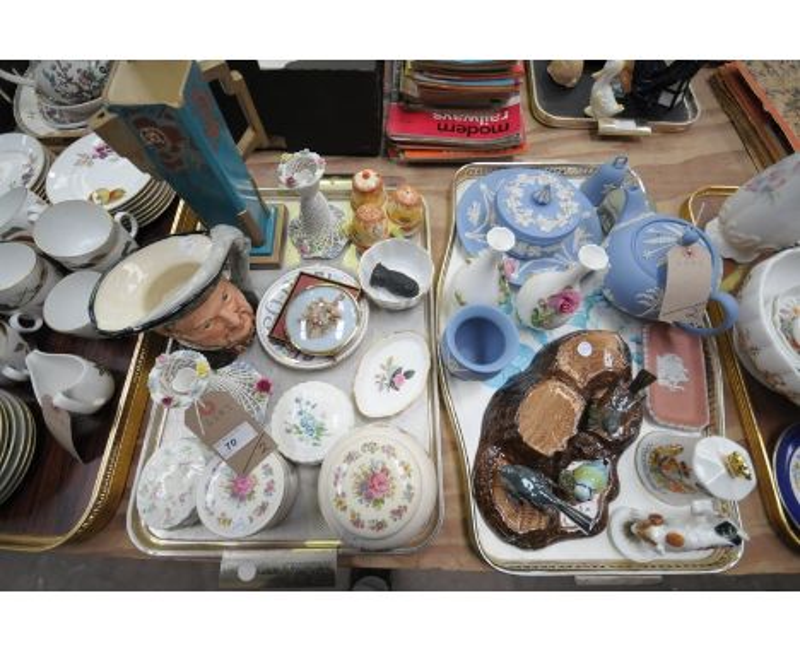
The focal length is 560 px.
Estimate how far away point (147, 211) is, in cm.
77.6
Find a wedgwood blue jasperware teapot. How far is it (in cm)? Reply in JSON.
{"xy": [650, 262], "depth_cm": 64.7}
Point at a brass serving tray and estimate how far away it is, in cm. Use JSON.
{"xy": [474, 515], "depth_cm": 63.2}
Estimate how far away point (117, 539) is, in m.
0.646
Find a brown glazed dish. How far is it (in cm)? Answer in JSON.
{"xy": [554, 433], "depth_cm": 60.3}
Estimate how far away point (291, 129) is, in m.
0.827
